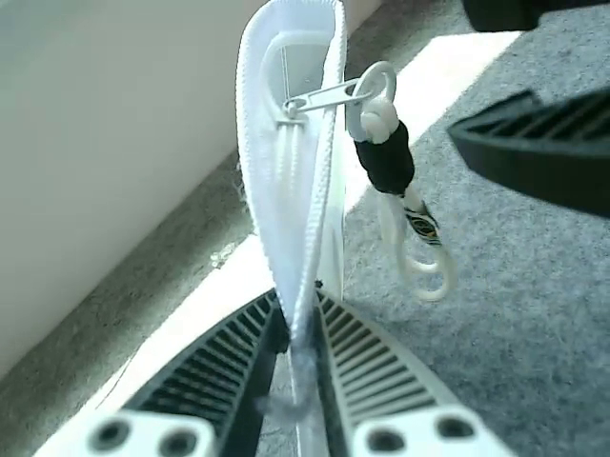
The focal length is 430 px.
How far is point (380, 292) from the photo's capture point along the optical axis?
0.304 m

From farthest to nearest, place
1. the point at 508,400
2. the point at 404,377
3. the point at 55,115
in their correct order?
the point at 55,115, the point at 508,400, the point at 404,377

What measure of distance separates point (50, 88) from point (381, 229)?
32.2 centimetres

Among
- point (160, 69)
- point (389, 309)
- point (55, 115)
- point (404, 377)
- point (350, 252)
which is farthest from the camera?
point (160, 69)

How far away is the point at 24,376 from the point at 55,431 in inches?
3.99

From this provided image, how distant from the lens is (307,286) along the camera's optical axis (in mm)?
122

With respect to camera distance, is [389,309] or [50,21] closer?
[389,309]

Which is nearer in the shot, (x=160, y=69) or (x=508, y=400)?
(x=508, y=400)

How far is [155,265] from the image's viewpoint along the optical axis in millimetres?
451

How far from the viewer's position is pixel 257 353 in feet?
0.331

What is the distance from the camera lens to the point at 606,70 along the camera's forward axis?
1.078ft

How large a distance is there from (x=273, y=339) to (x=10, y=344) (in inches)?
18.37

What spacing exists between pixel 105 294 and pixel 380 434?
0.449 meters

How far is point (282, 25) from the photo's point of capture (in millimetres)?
158

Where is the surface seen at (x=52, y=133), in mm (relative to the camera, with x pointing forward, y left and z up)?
(407, 237, 90)

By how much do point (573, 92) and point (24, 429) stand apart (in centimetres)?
55.0

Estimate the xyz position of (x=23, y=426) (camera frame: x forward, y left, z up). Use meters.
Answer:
(0.397, 0.260, -0.182)

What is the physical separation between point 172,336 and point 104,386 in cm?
7.4

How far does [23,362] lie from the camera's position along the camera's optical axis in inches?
17.97

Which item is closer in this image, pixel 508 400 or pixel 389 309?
pixel 508 400

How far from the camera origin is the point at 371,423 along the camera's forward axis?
0.076 meters

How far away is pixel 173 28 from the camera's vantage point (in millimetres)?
430

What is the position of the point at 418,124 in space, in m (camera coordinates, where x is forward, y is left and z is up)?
(0.392, -0.104, 0.096)
